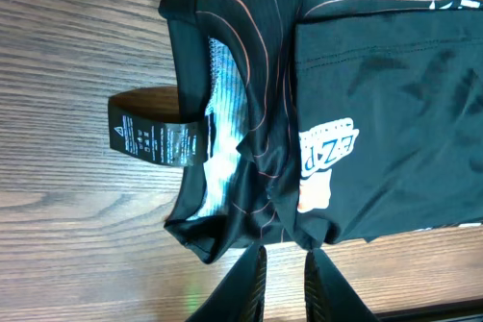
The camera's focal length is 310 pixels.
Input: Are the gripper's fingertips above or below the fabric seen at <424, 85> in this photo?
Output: In the photo, the gripper's fingertips are below the fabric seen at <424, 85>.
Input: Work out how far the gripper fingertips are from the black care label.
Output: Measured from the fingertips, the black care label is 0.092 m away.
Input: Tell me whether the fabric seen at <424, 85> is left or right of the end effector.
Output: Relative to the end effector, the fabric seen at <424, 85> falls on the right.
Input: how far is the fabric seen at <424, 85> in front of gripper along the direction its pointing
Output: The forward distance from the fingertips along the gripper's axis to the fabric seen at <424, 85> is 0.109 m.
